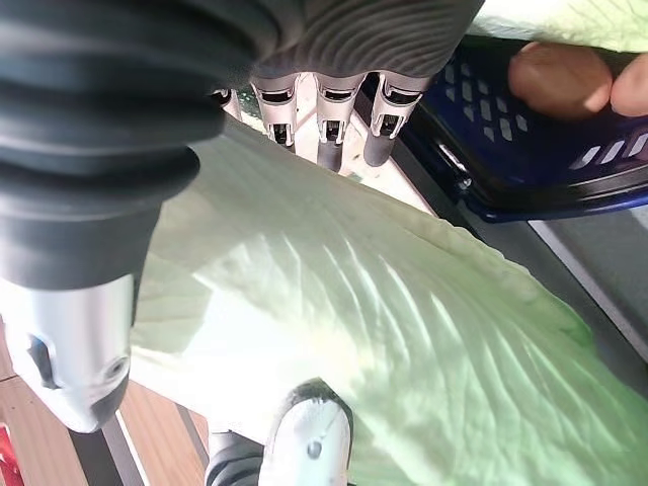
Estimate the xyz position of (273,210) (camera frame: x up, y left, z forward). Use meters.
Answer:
(0.014, 0.010, 0.096)

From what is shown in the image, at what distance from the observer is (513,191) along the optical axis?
27.9 centimetres

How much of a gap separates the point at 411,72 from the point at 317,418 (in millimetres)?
103

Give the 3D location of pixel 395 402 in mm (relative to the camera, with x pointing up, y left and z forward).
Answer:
(-40, -24, 88)

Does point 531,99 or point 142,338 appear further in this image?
point 531,99

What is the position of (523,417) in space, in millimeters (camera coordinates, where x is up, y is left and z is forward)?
(-45, -60, 90)

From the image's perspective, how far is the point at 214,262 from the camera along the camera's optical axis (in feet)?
0.291

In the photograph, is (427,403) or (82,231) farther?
(427,403)

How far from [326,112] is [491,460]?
0.470 feet

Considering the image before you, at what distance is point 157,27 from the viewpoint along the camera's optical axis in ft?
0.134

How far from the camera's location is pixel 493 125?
0.332 m

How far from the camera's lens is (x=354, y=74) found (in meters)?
0.093

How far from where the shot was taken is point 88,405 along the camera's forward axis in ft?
0.240

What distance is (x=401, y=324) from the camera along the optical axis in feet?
0.298

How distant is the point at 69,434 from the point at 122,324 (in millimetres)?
393

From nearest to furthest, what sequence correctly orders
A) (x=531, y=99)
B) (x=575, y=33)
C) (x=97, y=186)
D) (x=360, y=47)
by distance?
(x=97, y=186)
(x=360, y=47)
(x=575, y=33)
(x=531, y=99)

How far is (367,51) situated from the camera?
0.259 feet

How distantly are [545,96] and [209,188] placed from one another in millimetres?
370

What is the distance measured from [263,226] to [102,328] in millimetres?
46

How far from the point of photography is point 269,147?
0.345 feet

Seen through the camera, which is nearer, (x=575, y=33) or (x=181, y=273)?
(x=181, y=273)

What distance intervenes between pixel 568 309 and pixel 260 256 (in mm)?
112

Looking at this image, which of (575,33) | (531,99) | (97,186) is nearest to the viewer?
(97,186)
